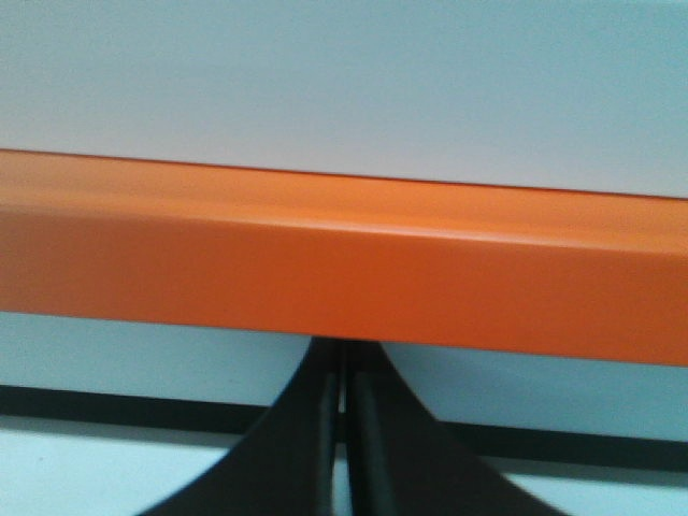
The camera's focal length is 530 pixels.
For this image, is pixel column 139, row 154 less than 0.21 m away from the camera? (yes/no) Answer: yes
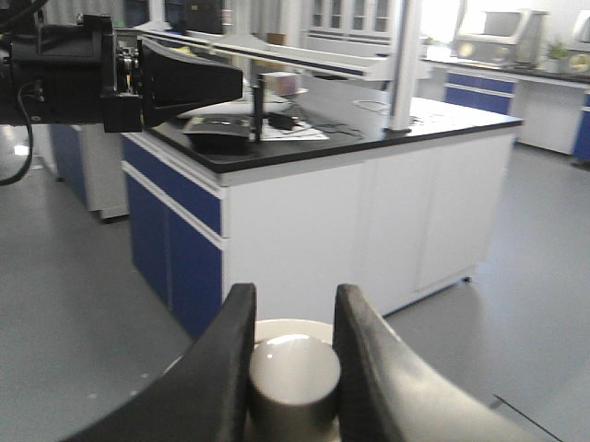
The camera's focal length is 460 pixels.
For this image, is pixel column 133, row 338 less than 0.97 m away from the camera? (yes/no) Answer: no
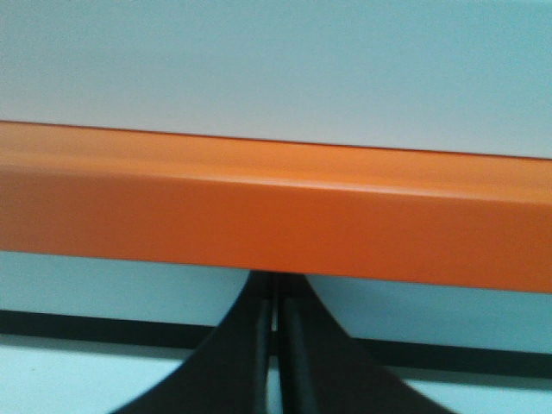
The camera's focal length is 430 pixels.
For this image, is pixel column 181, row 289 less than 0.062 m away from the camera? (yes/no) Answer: no
